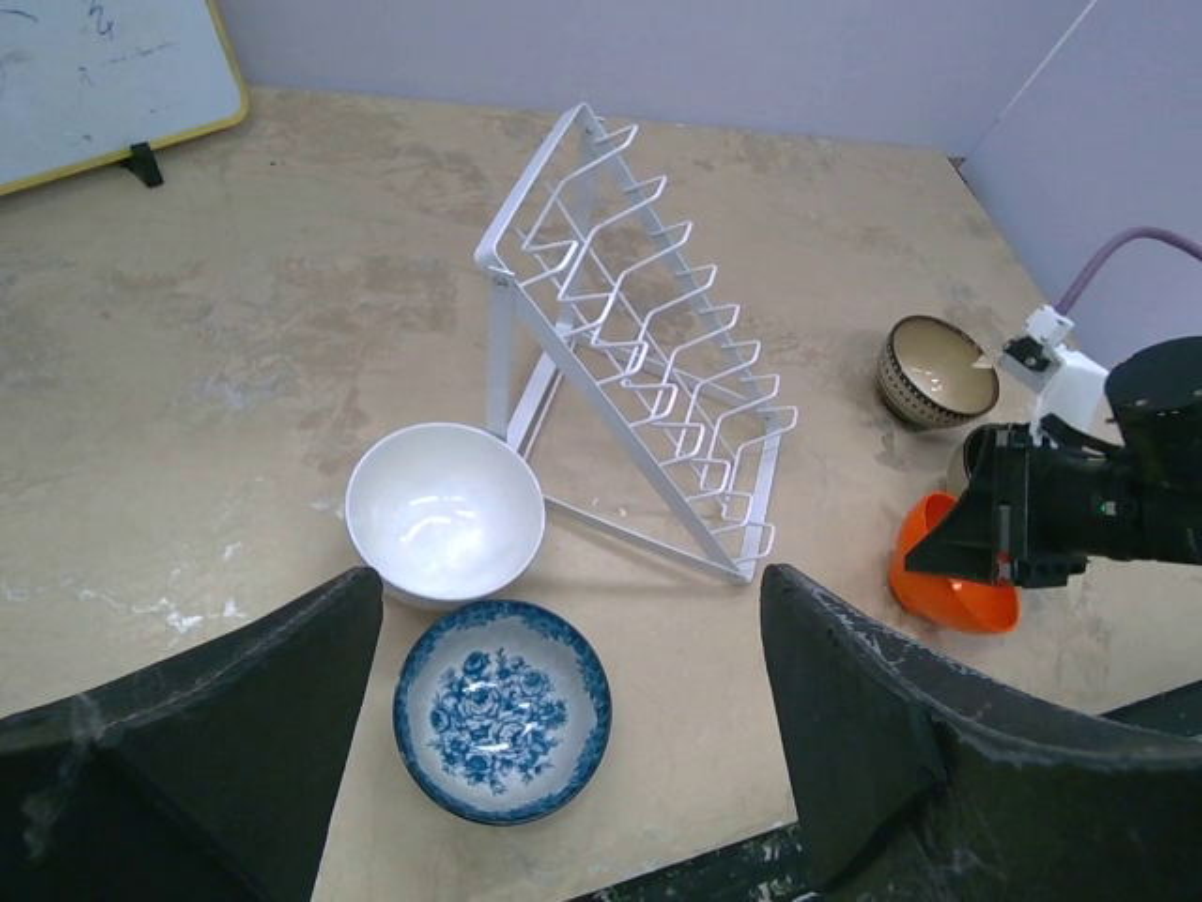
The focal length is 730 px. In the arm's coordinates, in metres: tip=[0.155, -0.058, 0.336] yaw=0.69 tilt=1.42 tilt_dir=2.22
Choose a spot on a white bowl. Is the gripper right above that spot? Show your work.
White bowl: at (444, 502)
Where the gripper would land: (438, 791)
Offset right in the image ≈ -0.016 m
Offset up in the image ≈ 0.178 m
Image right, in the arm's axes = (cos(yaw), sin(yaw)) = (cos(0.69), sin(0.69)) = (0.771, 0.637)
Image up, in the arm's axes = (-sin(yaw), cos(yaw)) = (-0.637, 0.771)
Move = offset right × image right + offset up × image up = -0.016 × (0.771, 0.637) + 0.178 × (-0.637, 0.771) = (-0.126, 0.127) m
Goal = tip + move = (0.155, -0.058) + (-0.126, 0.127) = (0.029, 0.069) m
Distance to move = √((-0.126)² + 0.127²) = 0.179 m
Lined up (within 0.02 m)? 0.179 ≥ 0.02, so no
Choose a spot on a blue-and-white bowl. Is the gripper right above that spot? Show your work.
Blue-and-white bowl: at (502, 715)
Where the gripper would land: (438, 791)
Offset right in the image ≈ 0.036 m
Offset up in the image ≈ 0.050 m
Image right, in the arm's axes = (cos(yaw), sin(yaw)) = (cos(0.69), sin(0.69)) = (0.771, 0.637)
Image up, in the arm's axes = (-sin(yaw), cos(yaw)) = (-0.637, 0.771)
Move = offset right × image right + offset up × image up = 0.036 × (0.771, 0.637) + 0.050 × (-0.637, 0.771) = (-0.004, 0.061) m
Goal = tip + move = (0.155, -0.058) + (-0.004, 0.061) = (0.151, 0.003) m
Distance to move = √((-0.004)² + 0.061²) = 0.061 m
Lined up (within 0.02 m)? 0.061 ≥ 0.02, so no
